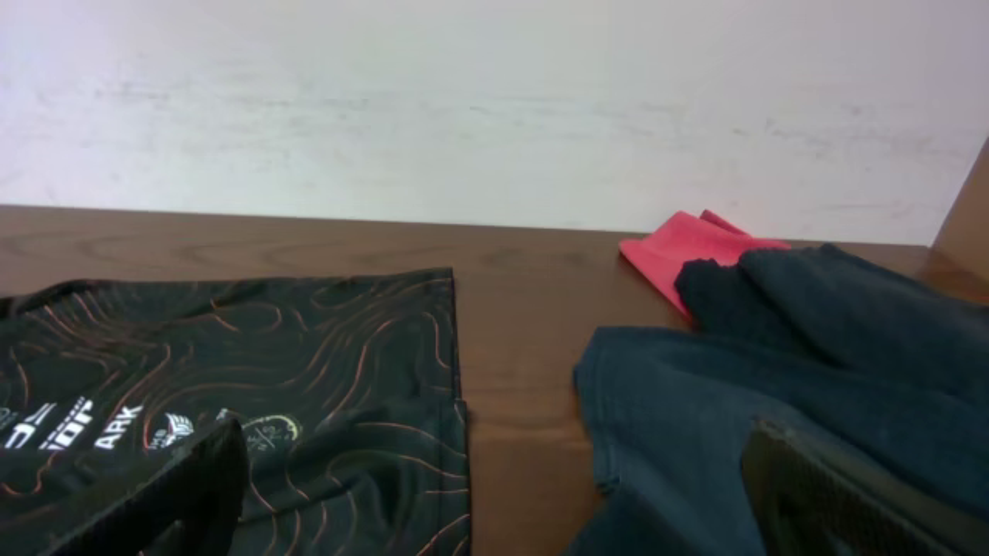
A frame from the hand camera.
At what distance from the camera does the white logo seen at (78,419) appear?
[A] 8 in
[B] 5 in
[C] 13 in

[C] 13 in

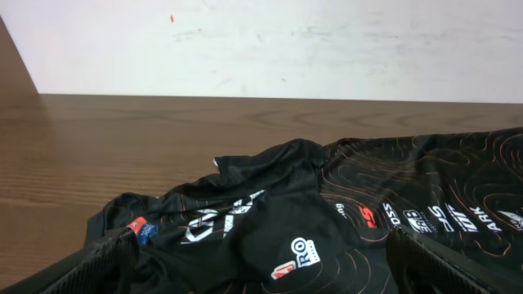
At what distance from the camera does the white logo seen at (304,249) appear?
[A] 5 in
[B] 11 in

[B] 11 in

